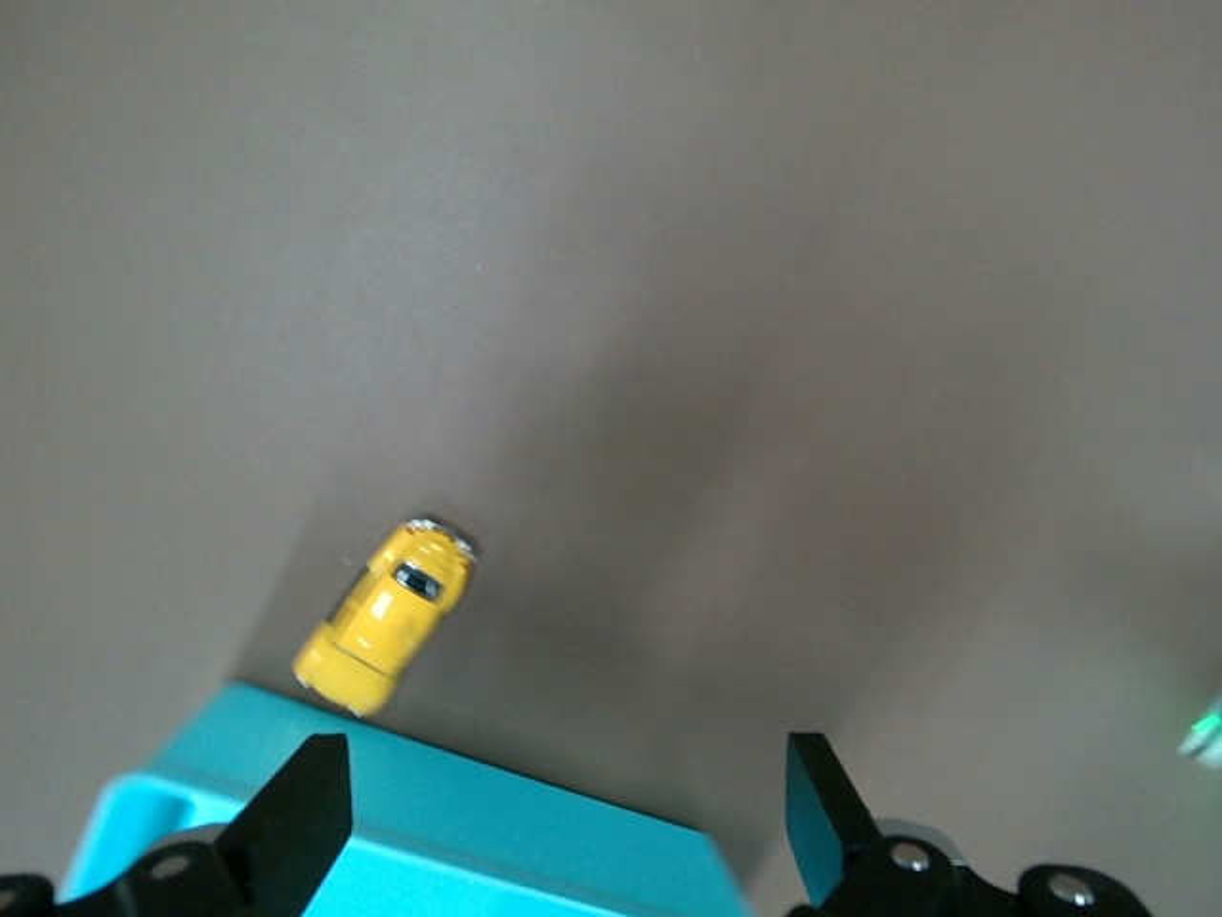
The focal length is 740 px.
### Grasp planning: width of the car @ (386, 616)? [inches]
1.8 inches

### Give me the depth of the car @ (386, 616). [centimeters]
36.4 centimeters

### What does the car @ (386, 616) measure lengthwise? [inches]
4.1 inches

